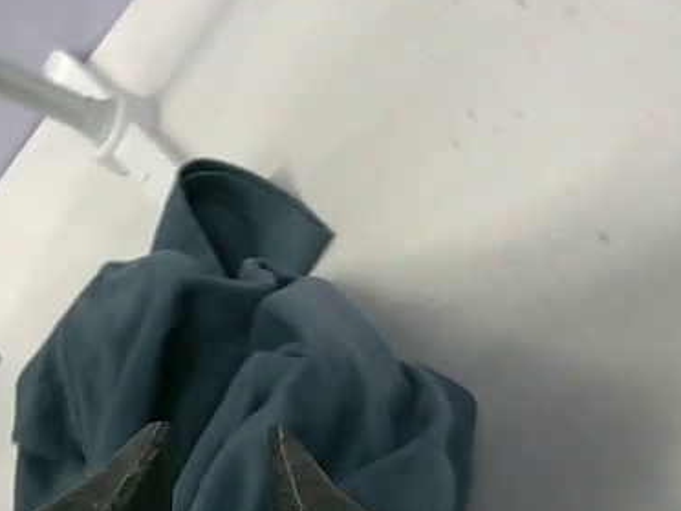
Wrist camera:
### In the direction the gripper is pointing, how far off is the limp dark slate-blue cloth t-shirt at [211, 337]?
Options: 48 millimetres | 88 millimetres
88 millimetres

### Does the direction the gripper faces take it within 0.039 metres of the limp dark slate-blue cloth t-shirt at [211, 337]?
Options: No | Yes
No

